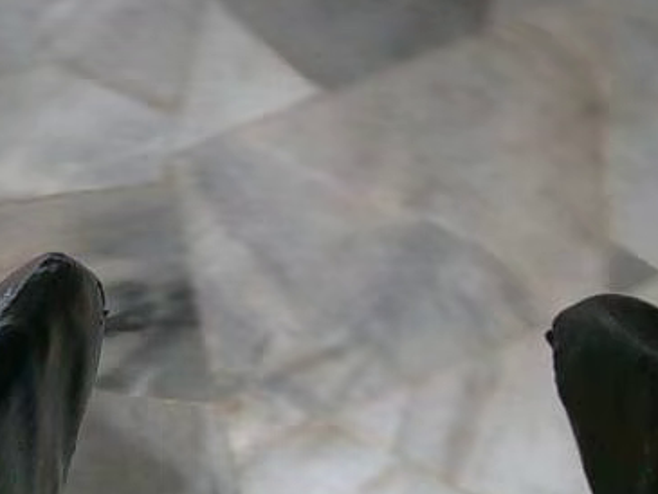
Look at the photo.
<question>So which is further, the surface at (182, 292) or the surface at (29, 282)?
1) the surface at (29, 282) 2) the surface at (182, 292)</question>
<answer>2</answer>
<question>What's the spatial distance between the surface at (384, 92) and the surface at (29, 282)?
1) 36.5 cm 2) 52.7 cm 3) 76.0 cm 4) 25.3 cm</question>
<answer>3</answer>
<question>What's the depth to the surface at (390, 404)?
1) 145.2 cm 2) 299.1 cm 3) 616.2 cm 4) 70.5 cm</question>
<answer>4</answer>
